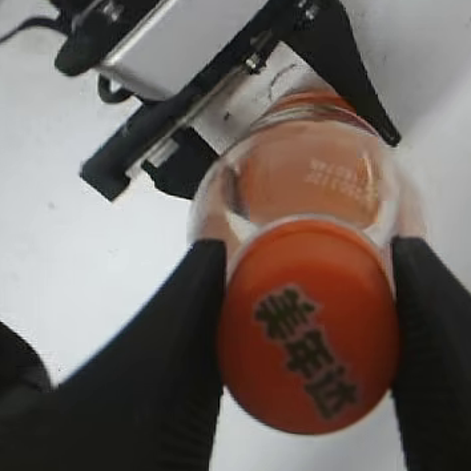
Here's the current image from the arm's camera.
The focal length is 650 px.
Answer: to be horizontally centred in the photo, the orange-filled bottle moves left.
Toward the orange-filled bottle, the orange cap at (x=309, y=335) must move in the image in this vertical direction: up.
